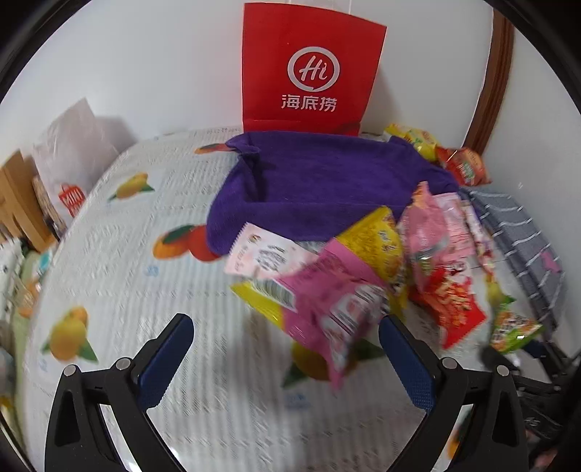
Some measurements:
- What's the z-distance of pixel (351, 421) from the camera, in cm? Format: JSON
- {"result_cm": 11.7}
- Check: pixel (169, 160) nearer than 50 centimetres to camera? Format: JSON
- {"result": true}
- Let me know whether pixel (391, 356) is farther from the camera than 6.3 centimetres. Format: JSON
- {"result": true}
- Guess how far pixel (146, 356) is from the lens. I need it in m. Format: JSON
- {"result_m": 0.066}
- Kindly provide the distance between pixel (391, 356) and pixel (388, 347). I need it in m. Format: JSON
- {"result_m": 0.005}
